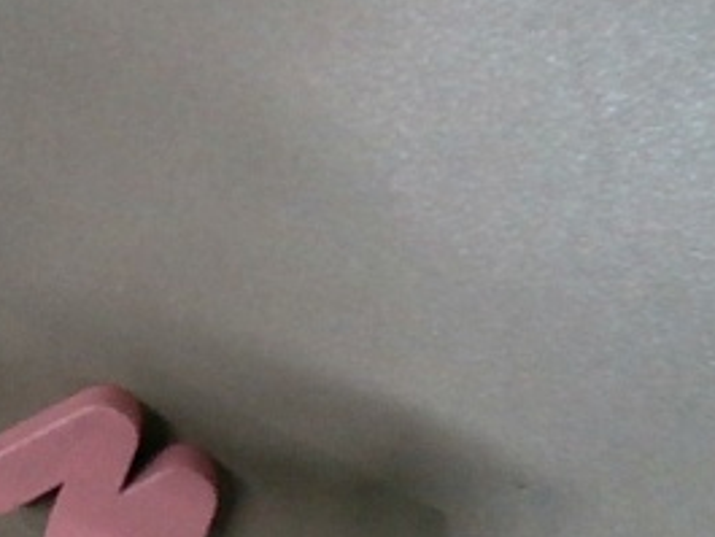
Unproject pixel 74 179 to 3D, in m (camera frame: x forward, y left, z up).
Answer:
(0.138, 0.038, 0.012)

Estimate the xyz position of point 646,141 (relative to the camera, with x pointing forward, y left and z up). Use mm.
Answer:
(147, -39, 17)

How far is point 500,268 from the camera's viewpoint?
0.15 meters

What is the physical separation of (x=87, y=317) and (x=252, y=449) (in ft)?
0.10

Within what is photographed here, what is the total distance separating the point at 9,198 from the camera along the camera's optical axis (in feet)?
0.45

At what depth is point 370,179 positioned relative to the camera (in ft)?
0.47

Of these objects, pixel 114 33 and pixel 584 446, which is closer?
pixel 114 33

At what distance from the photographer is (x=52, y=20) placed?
0.13 meters

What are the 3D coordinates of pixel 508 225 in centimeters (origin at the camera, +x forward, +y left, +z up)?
(14.7, -2.0, 0.6)

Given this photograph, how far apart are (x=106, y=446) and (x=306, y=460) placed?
2.9 cm

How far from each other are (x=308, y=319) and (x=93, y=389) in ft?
0.10

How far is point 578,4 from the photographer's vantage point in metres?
0.14

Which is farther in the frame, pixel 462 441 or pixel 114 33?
pixel 462 441

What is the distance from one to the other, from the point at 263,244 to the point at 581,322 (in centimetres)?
4.6

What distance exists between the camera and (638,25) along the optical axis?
0.14 m

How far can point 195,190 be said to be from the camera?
14.0 cm

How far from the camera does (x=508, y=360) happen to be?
15.2 cm

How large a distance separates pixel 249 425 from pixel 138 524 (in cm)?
2.1

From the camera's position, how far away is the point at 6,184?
0.448ft

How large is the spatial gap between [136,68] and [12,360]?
44 millimetres
